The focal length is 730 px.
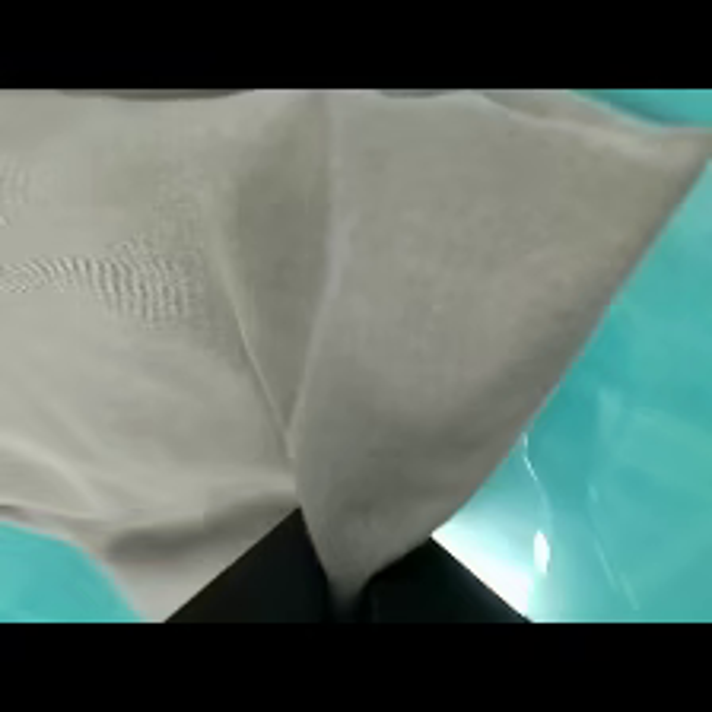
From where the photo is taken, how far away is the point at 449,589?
0.378ft

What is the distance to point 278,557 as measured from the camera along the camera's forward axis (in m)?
0.13

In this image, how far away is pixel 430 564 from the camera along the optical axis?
125 millimetres

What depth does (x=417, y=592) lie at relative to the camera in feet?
0.38

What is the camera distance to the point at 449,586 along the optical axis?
0.382 ft

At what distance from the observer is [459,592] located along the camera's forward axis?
114 mm

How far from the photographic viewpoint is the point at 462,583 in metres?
0.12

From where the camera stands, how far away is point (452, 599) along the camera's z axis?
0.11 metres
